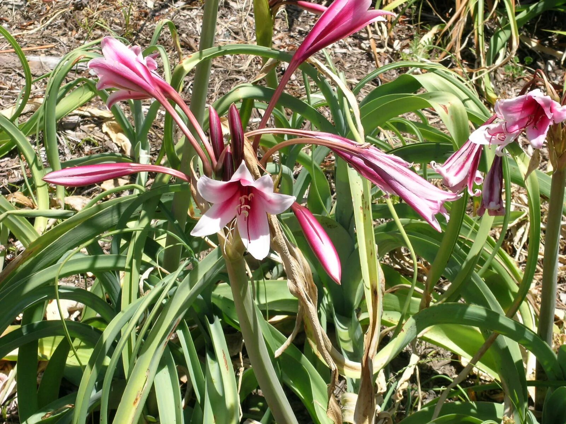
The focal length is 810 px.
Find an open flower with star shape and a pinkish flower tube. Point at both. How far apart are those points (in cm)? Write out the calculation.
Open flower with star shape: at (242, 208), depth ≈ 66.8 cm
Pinkish flower tube: at (376, 171), depth ≈ 67.3 cm
Difference across the image ≈ 11.6 cm
Depth difference = 67.3 − 66.8 = 0.5 cm
Total distance = √(difference across the image² + depth difference²) = √(11.6² + 0.5²) = 11.6 cm
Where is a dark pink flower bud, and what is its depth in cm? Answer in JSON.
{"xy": [318, 241], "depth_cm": 69.2}
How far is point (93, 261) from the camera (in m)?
0.943
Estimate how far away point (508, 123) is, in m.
0.797
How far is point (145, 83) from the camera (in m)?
0.722
